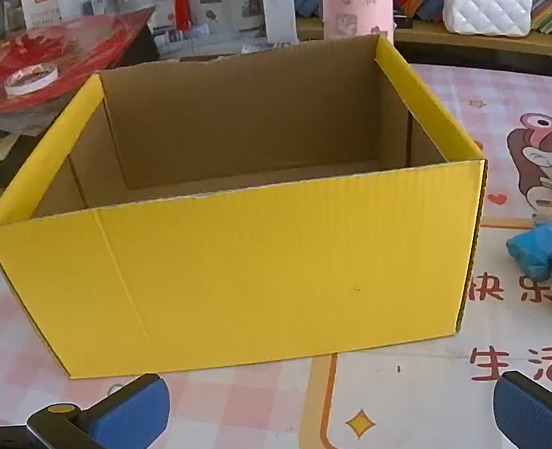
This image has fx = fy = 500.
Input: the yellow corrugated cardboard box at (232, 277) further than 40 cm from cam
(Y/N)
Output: N.
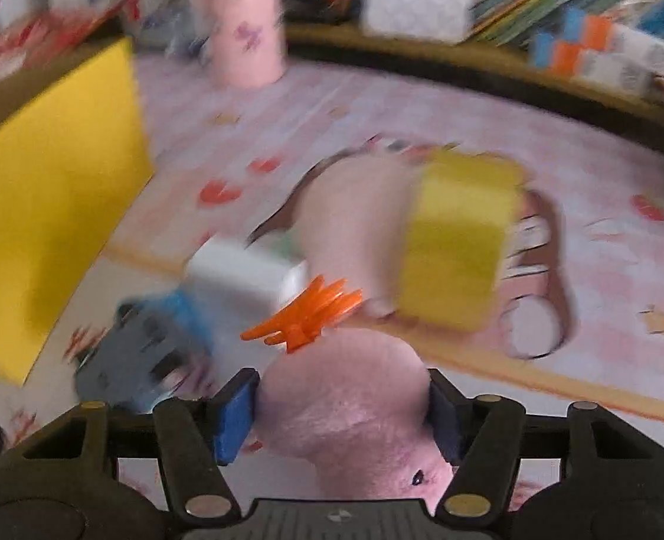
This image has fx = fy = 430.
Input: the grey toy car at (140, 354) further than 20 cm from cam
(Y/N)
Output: N.
